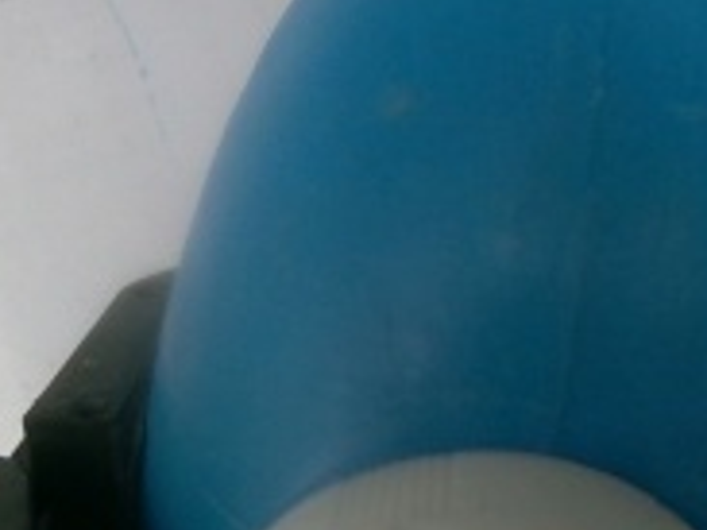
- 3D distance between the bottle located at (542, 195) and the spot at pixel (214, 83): 16.6 cm
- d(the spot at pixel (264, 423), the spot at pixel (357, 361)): 1.0 cm
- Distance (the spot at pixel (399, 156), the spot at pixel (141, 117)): 16.9 cm
